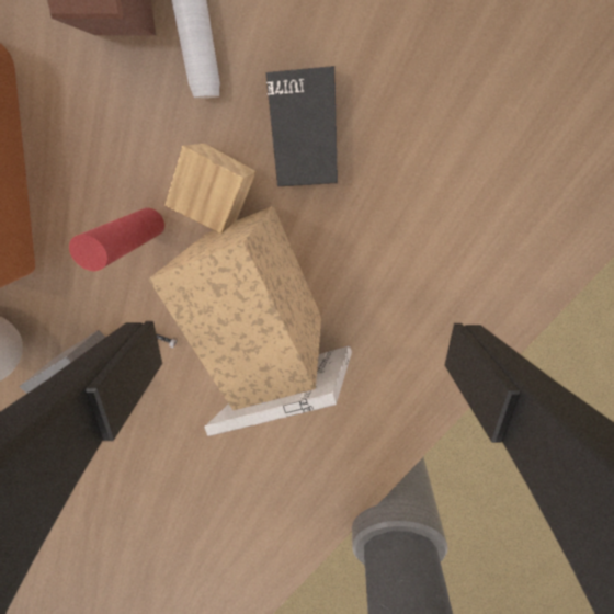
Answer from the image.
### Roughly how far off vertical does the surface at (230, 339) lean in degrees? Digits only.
90

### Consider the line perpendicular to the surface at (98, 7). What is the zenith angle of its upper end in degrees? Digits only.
0

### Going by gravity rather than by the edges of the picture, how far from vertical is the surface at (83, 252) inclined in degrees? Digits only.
90

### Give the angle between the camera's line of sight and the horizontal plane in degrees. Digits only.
62

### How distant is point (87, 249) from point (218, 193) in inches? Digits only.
3

